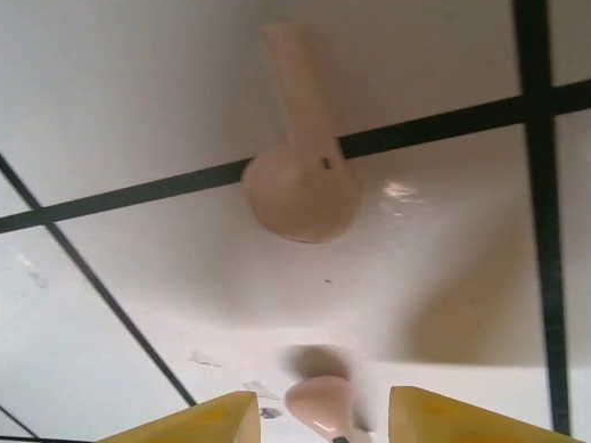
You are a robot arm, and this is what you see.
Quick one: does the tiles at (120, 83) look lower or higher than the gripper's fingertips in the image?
Higher.
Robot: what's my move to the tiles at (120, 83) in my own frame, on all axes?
Left: 0.034 m, up: 0.064 m, forward: 0.010 m.
